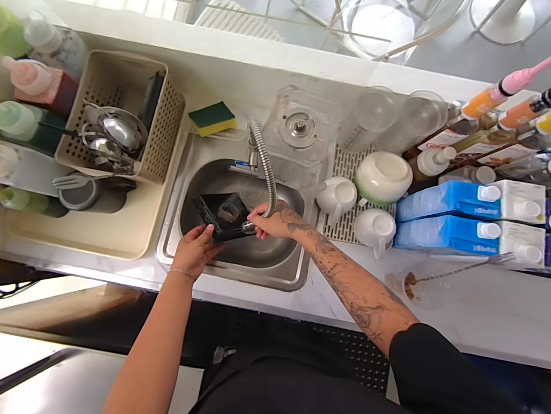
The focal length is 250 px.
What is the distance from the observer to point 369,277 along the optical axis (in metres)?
0.431

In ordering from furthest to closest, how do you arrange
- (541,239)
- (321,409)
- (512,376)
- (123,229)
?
(512,376), (123,229), (541,239), (321,409)

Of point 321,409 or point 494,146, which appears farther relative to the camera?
point 494,146

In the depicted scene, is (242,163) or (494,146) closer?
(494,146)

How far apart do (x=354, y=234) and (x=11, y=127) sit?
2.341 feet

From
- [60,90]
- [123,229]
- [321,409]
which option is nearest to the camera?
[321,409]

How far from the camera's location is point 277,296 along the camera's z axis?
61.4 cm

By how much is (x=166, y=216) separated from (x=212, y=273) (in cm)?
18.2

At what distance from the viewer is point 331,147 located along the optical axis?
0.651 meters

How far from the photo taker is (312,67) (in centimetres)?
52.5

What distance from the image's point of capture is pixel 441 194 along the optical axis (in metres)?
0.484

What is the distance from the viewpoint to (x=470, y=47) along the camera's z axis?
1627 mm

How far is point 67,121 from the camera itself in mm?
521

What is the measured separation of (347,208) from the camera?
58.9cm

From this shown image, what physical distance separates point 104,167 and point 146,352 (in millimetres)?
424

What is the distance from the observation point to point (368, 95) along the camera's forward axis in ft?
1.748

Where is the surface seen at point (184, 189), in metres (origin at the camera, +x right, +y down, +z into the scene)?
(-0.235, -0.045, 0.654)

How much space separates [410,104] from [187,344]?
2.592 feet

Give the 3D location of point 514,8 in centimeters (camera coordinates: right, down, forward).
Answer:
(137.1, -113.8, 146.2)

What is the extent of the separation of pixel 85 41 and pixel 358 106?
1.923ft

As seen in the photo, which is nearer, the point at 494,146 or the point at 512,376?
the point at 494,146

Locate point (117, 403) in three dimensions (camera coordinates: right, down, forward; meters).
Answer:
(-0.201, 0.248, 0.323)

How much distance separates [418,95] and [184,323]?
617 mm
